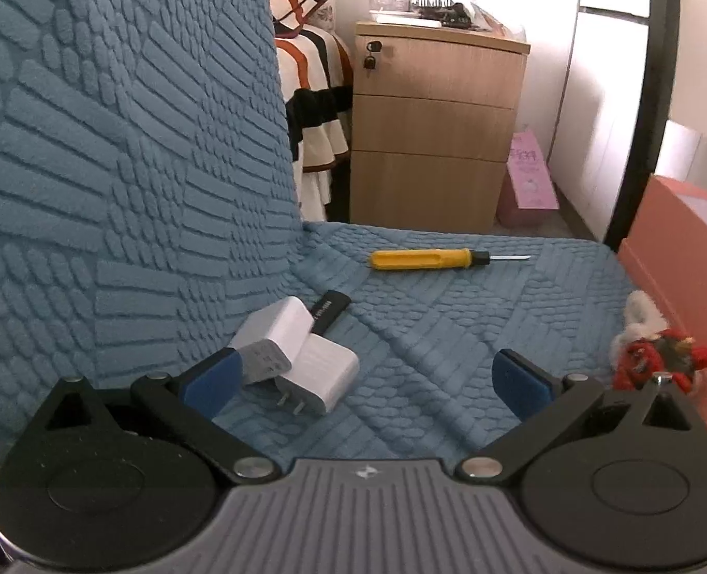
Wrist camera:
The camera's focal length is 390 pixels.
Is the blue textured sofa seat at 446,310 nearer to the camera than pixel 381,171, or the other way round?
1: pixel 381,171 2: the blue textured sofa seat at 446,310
2
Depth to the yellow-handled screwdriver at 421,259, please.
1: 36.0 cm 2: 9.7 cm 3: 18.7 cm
1
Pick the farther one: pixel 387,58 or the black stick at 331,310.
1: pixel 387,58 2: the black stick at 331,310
1
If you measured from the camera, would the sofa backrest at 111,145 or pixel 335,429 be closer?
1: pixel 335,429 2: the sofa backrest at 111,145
2
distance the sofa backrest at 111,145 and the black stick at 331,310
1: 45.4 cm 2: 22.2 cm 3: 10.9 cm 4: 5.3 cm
2
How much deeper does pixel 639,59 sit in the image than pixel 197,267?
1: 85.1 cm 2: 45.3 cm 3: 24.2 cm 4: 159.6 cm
2
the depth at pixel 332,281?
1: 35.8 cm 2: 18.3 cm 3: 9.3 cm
1
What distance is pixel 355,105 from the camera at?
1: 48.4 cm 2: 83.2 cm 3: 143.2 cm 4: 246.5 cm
2
